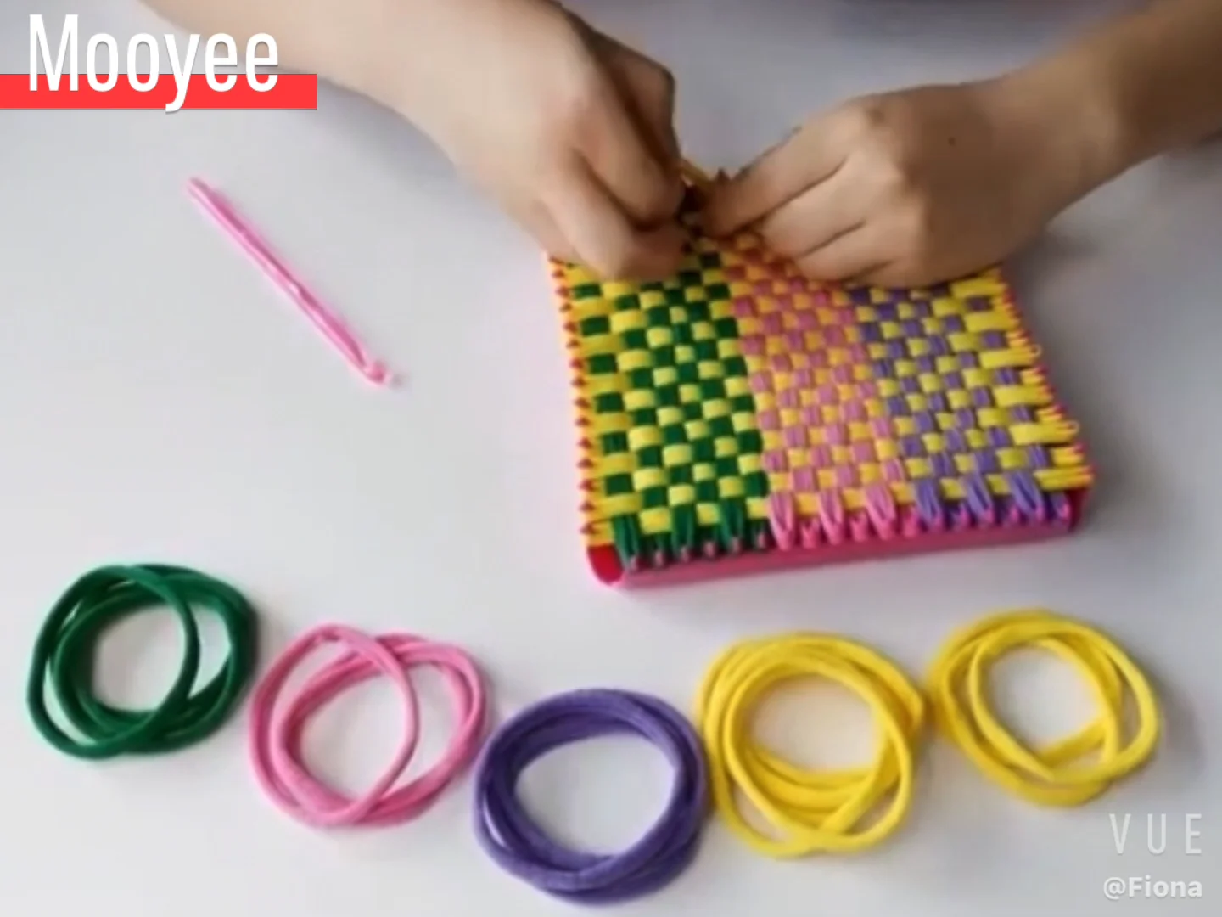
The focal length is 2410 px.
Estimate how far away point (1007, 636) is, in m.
0.825
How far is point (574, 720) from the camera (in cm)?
80.9
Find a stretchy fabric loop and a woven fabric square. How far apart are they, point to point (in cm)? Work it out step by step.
Stretchy fabric loop: at (588, 866), depth ~ 77.4 cm
Woven fabric square: at (805, 413), depth ~ 87.1 cm
Difference across the image ~ 16.6 cm
Depth difference = 87.1 - 77.4 = 9.7 cm
Straight-line distance = sqrt(difference across the image**2 + depth difference**2) = sqrt(16.6**2 + 9.7**2) = 19.2 cm
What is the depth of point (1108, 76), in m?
0.944
